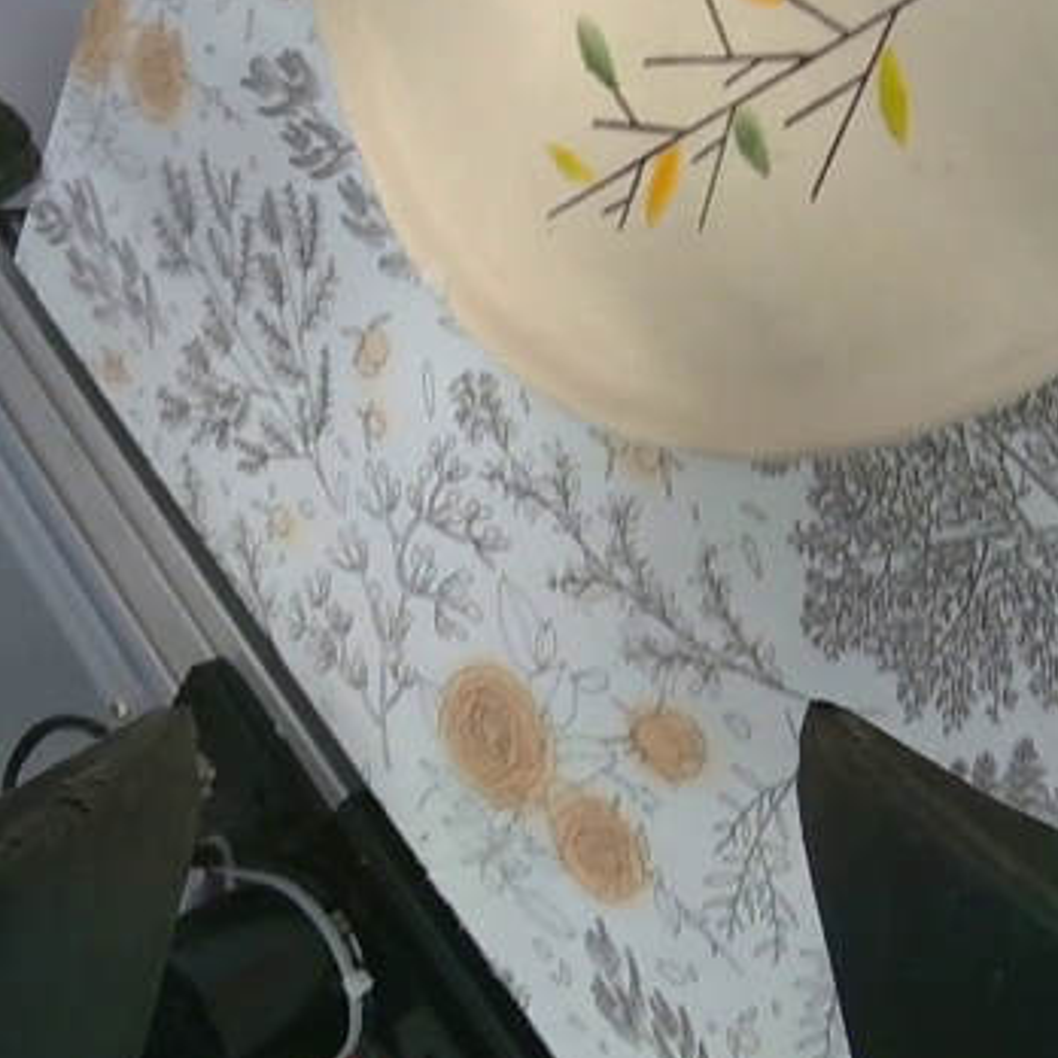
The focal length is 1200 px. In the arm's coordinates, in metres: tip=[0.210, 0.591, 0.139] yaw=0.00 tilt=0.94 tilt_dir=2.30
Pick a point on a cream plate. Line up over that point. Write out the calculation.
Cream plate: at (788, 144)
Going straight down, the gripper lands at: (903, 583)
Error right in the image: about -0.005 m
Error up in the image: about 0.077 m
Image right, in the arm's axes = (cos(yaw), sin(yaw)) = (cos(0.00), sin(0.00)) = (1.000, 0.000)
Image up, in the arm's axes = (-sin(yaw), cos(yaw)) = (0.000, 1.000)
Move = error right * image right + error up * image up = -0.005 * (1.000, 0.000) + 0.077 * (0.000, 1.000) = (-0.005, 0.077) m
New position = tip + move = (0.210, 0.591) + (-0.005, 0.077) = (0.205, 0.668) m
Distance to move = sqrt((-0.005)^2 + 0.077^2) = 0.077 m
Already lined up (within 0.02 m)? 0.077 >= 0.02, so no
